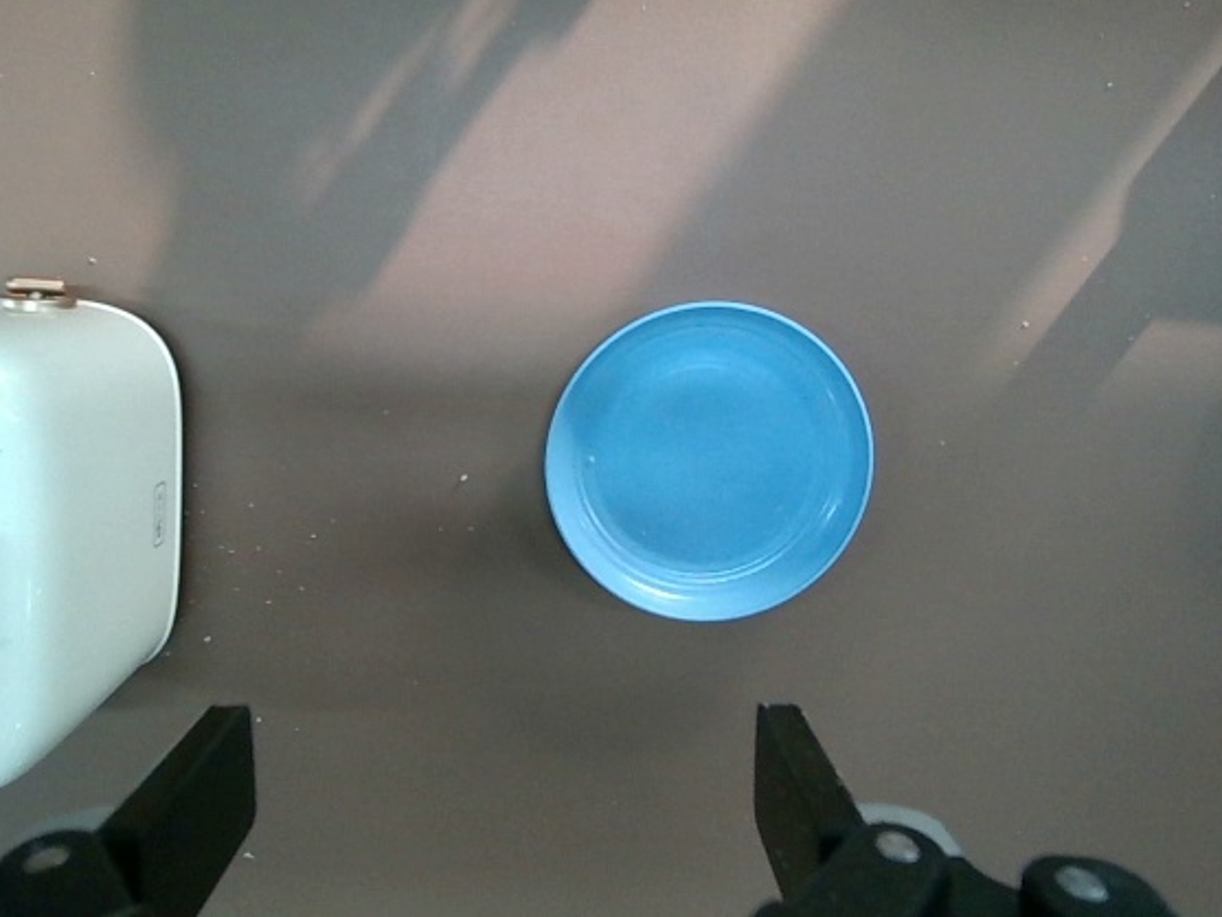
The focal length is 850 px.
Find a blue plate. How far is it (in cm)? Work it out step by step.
Location: (709, 450)
Opposite edges: (547, 461), (872, 461)
Apparent size = 872 - 547 = 325 px
Actual size ~ 19.9 cm
Depth = focal length * actual size / apparent size = 850 * 19.9 / 325 = 52.0 cm
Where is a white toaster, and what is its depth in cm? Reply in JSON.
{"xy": [36, 400], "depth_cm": 37.6}
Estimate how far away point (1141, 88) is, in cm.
50.7
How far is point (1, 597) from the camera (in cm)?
37.3
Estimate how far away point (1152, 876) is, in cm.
59.8
